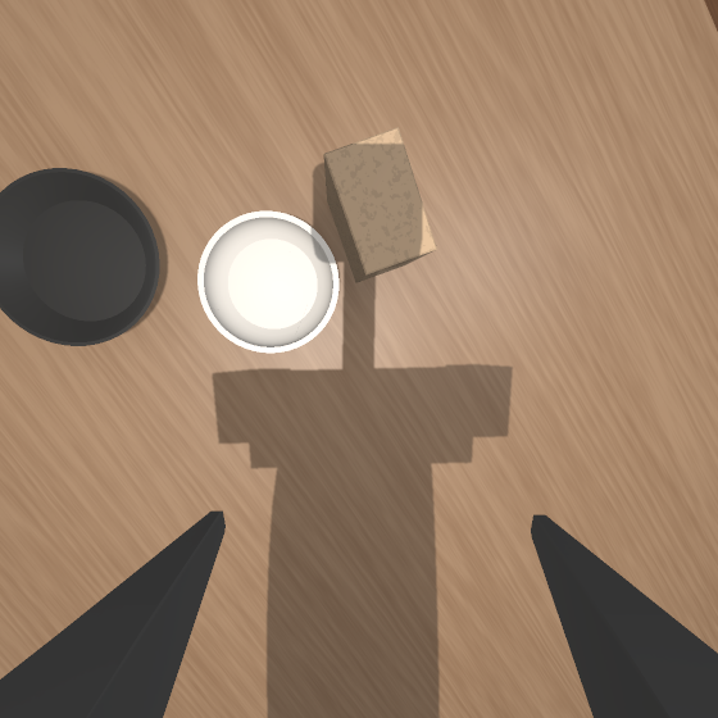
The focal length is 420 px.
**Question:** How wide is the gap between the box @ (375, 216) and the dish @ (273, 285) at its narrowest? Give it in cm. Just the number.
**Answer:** 1

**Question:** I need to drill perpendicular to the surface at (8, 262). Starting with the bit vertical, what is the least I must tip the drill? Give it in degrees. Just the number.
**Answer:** 50

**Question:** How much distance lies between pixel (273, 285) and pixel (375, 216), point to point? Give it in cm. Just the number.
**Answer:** 12

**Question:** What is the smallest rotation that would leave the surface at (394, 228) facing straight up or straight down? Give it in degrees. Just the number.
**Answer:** 0

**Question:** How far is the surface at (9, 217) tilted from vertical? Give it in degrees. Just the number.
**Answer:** 40

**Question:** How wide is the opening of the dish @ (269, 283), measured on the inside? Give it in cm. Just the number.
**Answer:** 9

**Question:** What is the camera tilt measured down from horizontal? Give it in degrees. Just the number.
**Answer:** 81

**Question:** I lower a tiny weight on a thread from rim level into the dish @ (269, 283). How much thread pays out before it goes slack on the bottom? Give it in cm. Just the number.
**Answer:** 2

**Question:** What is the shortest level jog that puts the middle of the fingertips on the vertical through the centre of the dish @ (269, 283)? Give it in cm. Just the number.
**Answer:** 9

